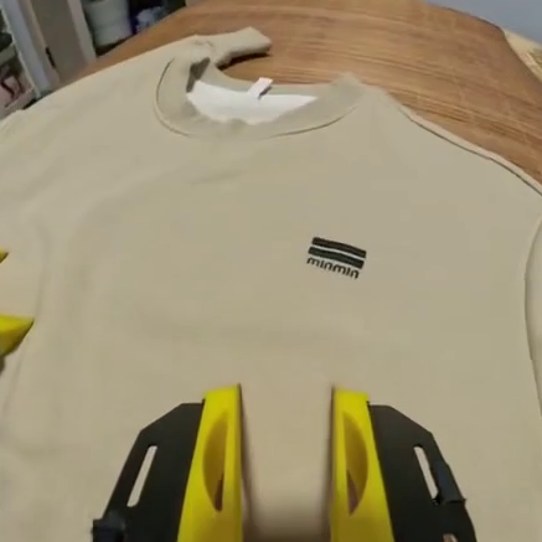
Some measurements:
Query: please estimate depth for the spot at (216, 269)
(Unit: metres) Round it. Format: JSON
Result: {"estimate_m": 0.23}
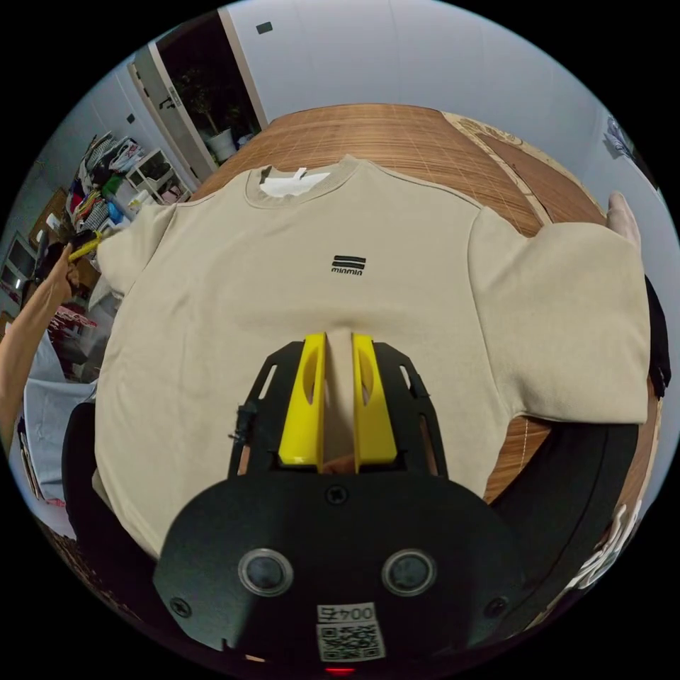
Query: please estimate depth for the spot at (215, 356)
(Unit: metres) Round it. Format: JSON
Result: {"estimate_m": 0.20}
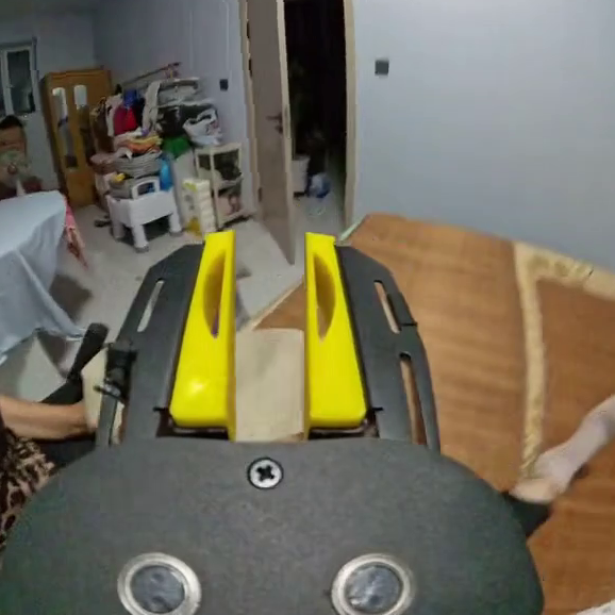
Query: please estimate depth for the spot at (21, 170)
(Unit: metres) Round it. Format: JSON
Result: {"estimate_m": 2.33}
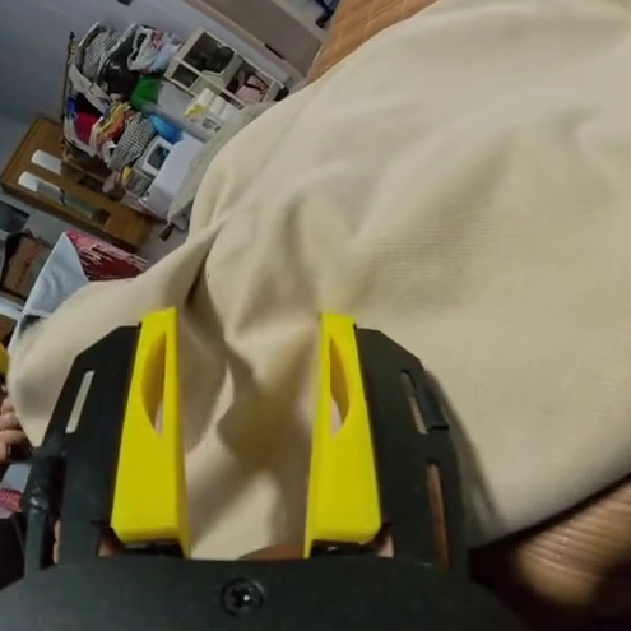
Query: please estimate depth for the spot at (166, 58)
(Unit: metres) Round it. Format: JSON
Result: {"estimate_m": 2.00}
